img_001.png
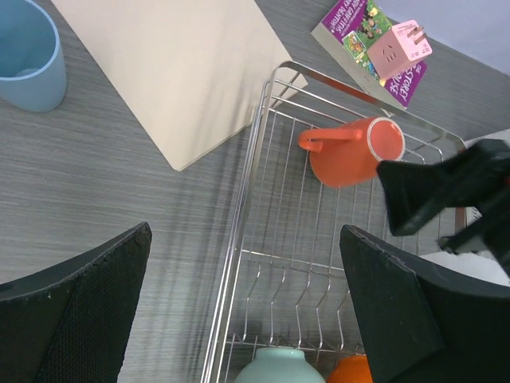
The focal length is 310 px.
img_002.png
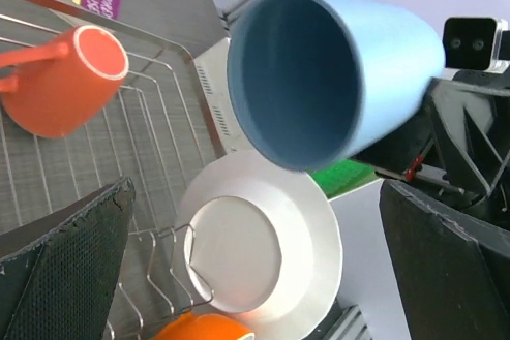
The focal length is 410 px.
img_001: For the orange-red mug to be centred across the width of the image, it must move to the left.
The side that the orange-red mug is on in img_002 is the left.
